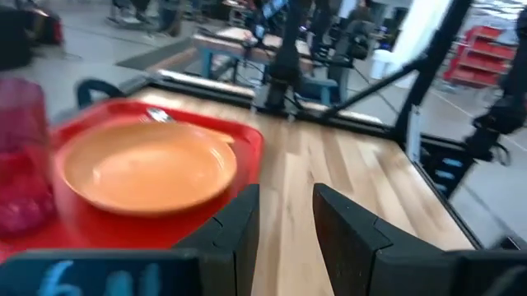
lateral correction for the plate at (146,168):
Left.
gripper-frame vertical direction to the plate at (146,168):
Down.
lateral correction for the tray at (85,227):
Left.
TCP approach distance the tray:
0.170 metres.
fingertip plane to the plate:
0.299 metres.
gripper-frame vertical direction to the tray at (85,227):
Down.
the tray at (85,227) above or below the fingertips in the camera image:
Below.
